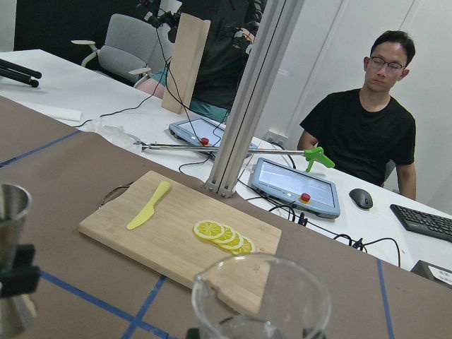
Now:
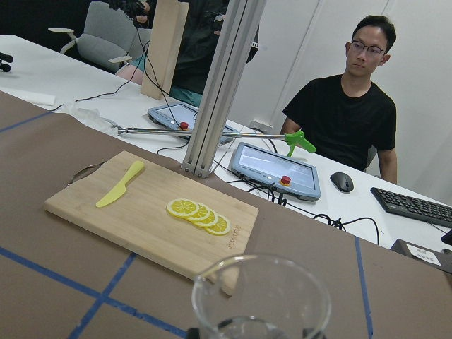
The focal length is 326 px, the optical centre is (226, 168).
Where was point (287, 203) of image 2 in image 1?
[308, 222]
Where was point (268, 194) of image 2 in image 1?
[289, 212]
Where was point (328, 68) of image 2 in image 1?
[345, 80]
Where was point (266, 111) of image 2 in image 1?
[282, 121]
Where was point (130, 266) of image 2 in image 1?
[160, 289]
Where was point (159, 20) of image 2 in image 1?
[181, 37]
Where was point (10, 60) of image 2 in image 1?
[39, 76]
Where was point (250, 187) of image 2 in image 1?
[271, 205]
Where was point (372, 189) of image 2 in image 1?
[392, 206]
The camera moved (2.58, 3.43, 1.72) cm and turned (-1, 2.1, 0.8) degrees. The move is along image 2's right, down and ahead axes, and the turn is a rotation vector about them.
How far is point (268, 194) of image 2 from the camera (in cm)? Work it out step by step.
Match in image 1: (289, 212)
Lens distortion: small
Without the rotation = (289, 212) rotated by (1, -2.1, -0.8) degrees = (277, 205)
Disparity in y = 205 − 194 = 11 px
Pixels from centre = 205 − 168 = 37 px
Depth = (focal length × move down − pixels from centre × move ahead) / disparity = (326 × 3.43 − 37 × 1.72) / 11 = (1118.18 − 63.64) / 11 = 1054.54 / 11 = 95.9 cm
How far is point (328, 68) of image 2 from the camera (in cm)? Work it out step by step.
Match in image 1: (345, 80)
Lens distortion: small
Without the rotation = (345, 80) rotated by (1, -2.1, -0.8) degrees = (331, 73)
Disparity in y = 73 − 68 = 5 px, too small to triangulate
Depth by eye ≈ 241.4 cm
